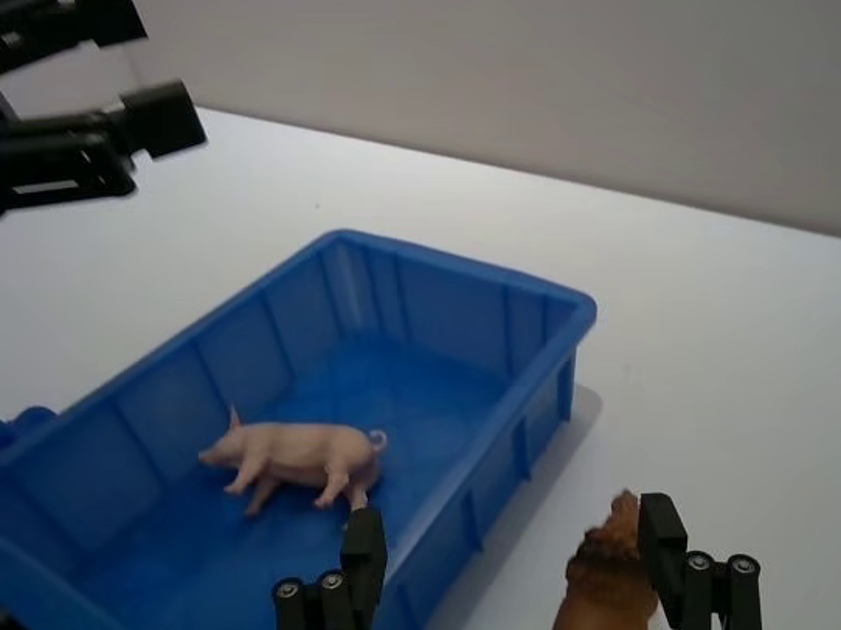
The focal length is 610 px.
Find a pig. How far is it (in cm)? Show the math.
Pixel: (332, 458)
Endpoints: (199, 455), (375, 482)
Apparent size = √((375 − 199)² + (482 − 455)²) = 178 px
Actual size ≈ 9.1 cm
Depth = focal length × actual size / apparent size = 610 × 9.1 / 178 = 31.2 cm
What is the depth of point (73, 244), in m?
0.526
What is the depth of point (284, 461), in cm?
29.5
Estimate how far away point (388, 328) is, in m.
0.400
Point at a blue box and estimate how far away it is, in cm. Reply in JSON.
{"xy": [135, 570], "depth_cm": 28.5}
